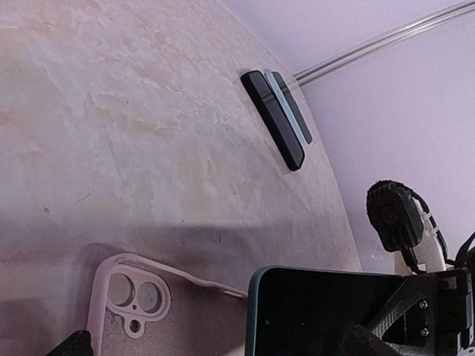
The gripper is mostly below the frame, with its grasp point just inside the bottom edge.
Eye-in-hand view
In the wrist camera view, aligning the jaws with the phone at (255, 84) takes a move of 5.5 centimeters right and 6.4 centimeters up.
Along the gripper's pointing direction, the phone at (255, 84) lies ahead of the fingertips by 33.6 centimeters.
